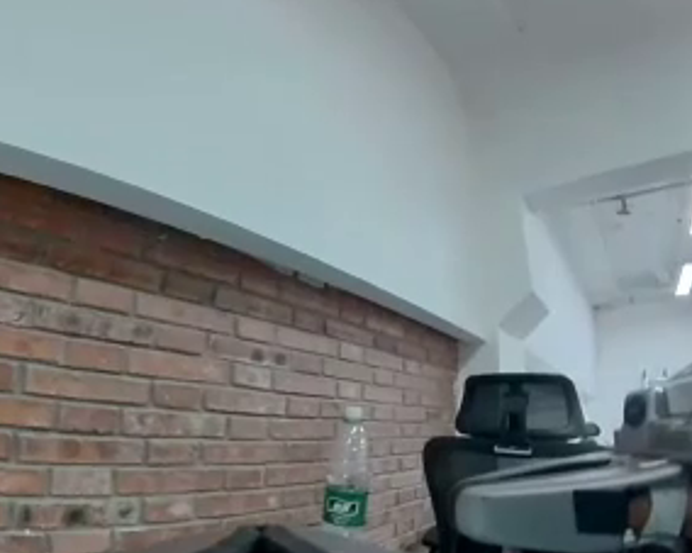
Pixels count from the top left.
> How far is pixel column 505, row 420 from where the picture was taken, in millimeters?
853 mm
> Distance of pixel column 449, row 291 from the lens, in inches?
52.6 in
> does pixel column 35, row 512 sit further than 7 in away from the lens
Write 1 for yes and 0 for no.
1
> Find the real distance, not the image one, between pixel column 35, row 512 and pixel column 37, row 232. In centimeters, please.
48.1 cm
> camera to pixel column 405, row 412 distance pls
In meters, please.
1.223 m
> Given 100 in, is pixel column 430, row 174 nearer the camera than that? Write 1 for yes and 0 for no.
1
